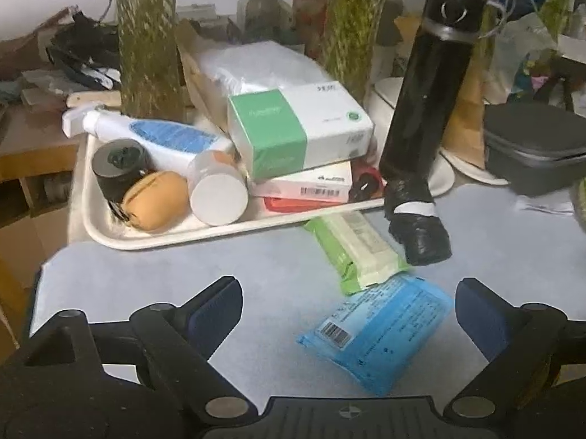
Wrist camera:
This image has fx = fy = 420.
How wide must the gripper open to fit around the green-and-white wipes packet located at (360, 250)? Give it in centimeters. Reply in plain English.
Side to side, the width of the green-and-white wipes packet located at (360, 250) is about 5.4 cm.
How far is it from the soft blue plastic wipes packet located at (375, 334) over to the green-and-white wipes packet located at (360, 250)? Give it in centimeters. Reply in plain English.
The Euclidean distance from the soft blue plastic wipes packet located at (375, 334) to the green-and-white wipes packet located at (360, 250) measures 8.0 cm.
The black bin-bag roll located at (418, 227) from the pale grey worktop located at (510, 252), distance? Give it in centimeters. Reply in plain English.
The direct distance between the black bin-bag roll and the pale grey worktop works out to 12.7 cm.
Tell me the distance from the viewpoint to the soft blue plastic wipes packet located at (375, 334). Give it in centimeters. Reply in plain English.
The distance between the camera and the soft blue plastic wipes packet located at (375, 334) comes out to 31.9 cm.
